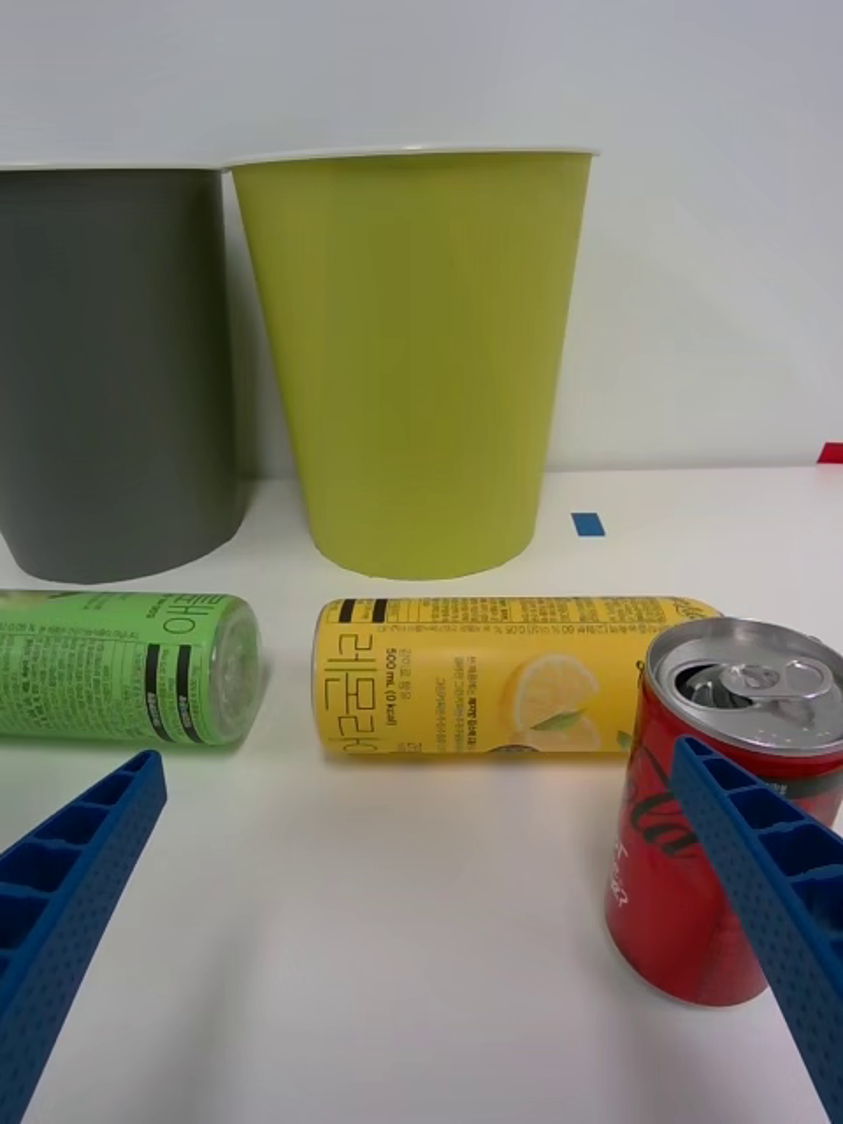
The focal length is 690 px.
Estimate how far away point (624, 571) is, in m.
0.427
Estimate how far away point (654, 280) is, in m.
0.506
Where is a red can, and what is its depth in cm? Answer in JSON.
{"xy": [782, 708], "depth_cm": 16.2}
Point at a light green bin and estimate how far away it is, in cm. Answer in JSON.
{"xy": [417, 345], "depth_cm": 34.6}
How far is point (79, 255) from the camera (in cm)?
33.6
